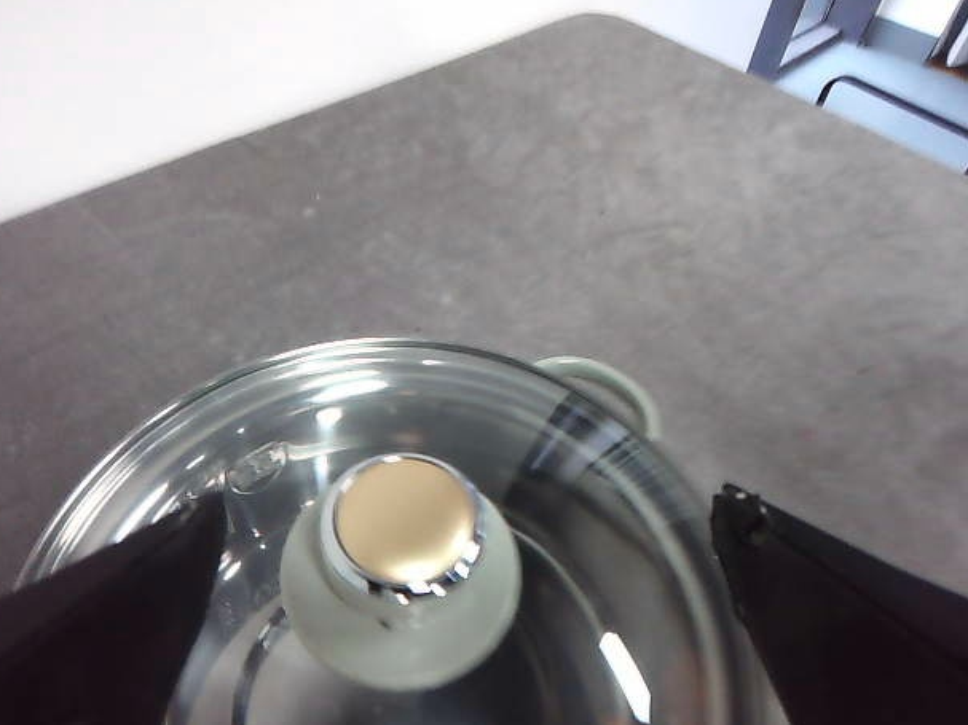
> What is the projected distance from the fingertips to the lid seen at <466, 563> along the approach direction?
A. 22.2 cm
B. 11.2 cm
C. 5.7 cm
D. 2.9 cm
C. 5.7 cm
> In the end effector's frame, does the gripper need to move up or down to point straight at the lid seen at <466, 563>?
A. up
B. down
B. down
